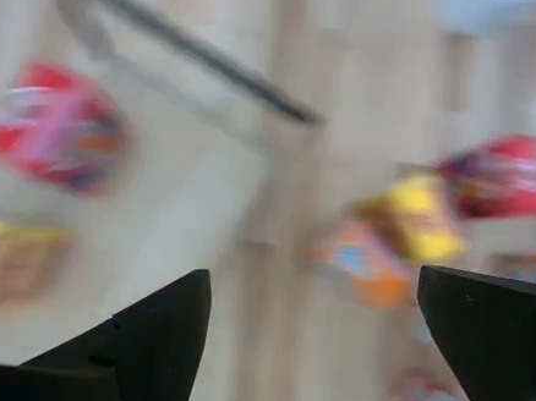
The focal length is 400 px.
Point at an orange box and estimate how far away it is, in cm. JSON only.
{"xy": [367, 269], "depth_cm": 33.1}
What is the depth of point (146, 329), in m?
0.072
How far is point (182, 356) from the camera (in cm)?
8.6
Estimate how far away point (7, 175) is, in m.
0.406
